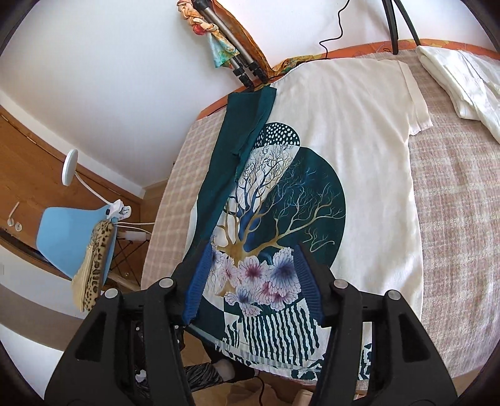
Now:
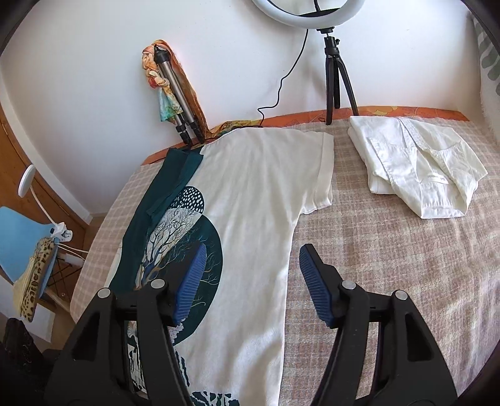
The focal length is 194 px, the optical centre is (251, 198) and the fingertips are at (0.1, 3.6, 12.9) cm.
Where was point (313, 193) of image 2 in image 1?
[413, 115]
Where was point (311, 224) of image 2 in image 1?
[420, 145]
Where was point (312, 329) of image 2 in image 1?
[443, 252]
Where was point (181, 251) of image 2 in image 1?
[288, 189]
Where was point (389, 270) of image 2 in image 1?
[489, 190]
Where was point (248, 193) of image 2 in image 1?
[346, 119]
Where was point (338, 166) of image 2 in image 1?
[423, 92]
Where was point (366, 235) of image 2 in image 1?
[466, 156]
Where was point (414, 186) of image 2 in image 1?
[492, 114]
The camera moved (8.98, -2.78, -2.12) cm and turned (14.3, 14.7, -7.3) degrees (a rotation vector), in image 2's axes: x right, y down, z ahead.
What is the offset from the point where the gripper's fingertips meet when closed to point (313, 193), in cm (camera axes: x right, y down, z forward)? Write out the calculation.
Match in image 1: (413, 115)
Lens distortion: too large to triangulate
Depth: about 27.5 cm
Right of the camera: about 9.1 cm
Down from the camera: about -0.7 cm
Offset = (right, down, depth) - fingertips = (9.1, -0.7, 27.5) - (0.1, 3.6, 12.9) = (9.0, -4.3, 14.6) cm
Between the fingers? no
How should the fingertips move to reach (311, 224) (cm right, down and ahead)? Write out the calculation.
Match in image 1: (420, 145)
Lens distortion: too large to triangulate
Depth: about 25.1 cm
Right of the camera: about 8.1 cm
Down from the camera: about 3.5 cm
Offset = (right, down, depth) - fingertips = (8.1, 3.5, 25.1) - (0.1, 3.6, 12.9) = (8.0, -0.1, 12.2) cm
Between the fingers? no
